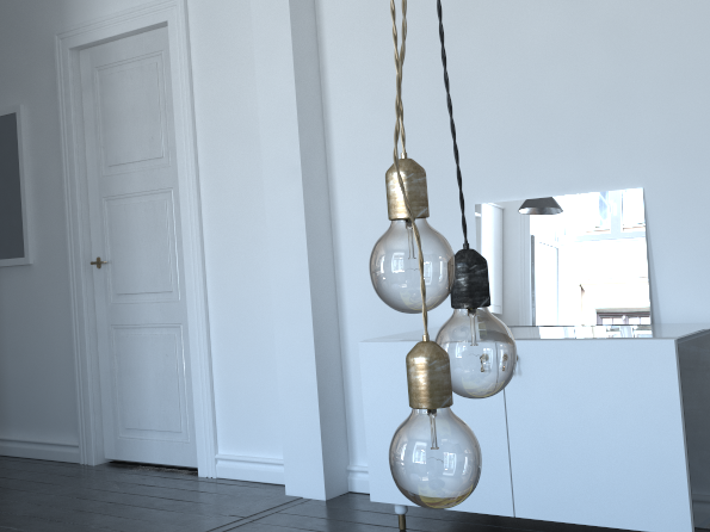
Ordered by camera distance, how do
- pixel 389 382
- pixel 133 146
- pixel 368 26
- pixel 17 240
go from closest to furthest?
pixel 389 382 → pixel 368 26 → pixel 133 146 → pixel 17 240

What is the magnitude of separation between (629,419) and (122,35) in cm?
344

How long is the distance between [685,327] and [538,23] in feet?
7.14

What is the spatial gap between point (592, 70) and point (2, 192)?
370 cm

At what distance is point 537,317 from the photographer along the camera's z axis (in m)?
4.24

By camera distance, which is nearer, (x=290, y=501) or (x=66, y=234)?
(x=290, y=501)

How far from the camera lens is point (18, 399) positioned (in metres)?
6.22

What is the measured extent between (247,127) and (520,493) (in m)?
2.27

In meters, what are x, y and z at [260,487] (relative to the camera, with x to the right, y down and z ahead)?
(-0.45, 1.05, 5.04)

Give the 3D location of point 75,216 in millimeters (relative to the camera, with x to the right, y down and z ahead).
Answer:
(-1574, -278, 5807)

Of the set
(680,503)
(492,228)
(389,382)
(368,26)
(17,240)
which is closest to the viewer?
(680,503)

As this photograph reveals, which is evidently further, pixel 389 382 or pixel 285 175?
pixel 285 175

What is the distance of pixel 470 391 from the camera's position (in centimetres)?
94

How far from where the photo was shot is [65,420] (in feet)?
19.6

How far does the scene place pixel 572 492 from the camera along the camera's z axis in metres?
3.65

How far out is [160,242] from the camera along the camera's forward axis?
18.2ft

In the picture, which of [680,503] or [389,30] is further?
[389,30]

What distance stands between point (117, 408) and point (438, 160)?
2.46 metres

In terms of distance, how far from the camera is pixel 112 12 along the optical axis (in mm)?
5606

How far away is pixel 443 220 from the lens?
4.51 m

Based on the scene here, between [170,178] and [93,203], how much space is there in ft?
2.03

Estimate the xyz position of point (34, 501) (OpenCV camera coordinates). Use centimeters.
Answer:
(-154, 113, 498)

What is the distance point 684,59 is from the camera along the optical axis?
3.91 m
